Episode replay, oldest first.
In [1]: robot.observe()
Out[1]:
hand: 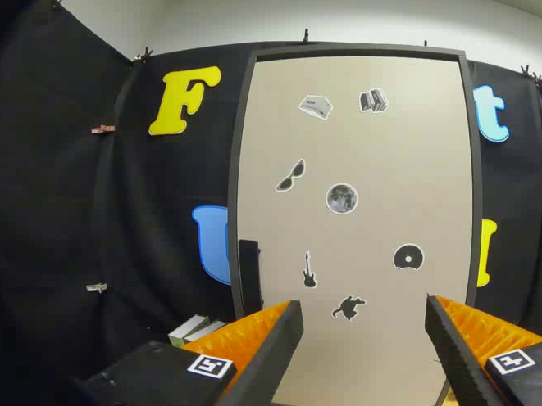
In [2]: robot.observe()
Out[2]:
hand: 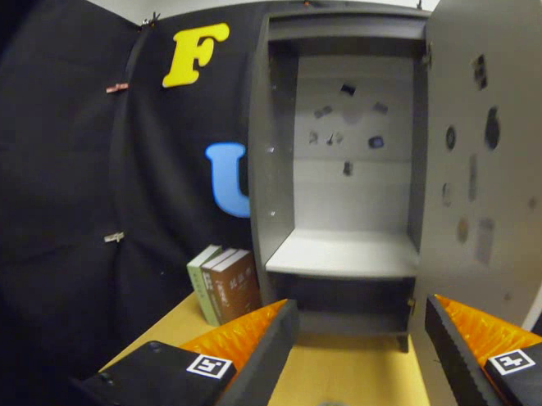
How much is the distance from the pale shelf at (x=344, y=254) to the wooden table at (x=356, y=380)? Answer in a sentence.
The distance is about 37.4 cm.
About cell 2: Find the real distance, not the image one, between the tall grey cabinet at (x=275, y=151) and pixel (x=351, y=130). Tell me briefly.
Approximately 26.1 cm.
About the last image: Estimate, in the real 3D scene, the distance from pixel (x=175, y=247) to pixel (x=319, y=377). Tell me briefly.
~76.1 cm
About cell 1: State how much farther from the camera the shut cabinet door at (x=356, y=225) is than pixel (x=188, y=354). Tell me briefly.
By about 26.6 cm.
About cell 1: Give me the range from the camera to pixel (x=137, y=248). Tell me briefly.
99.8 cm.
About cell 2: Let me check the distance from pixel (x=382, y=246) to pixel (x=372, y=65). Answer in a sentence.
My estimate is 59.6 cm.
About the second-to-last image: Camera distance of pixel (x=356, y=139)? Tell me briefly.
Maybe 35.8 cm.
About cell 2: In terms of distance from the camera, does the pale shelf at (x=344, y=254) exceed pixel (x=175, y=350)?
yes
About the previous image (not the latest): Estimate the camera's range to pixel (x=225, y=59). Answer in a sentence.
It's about 96.3 cm away.
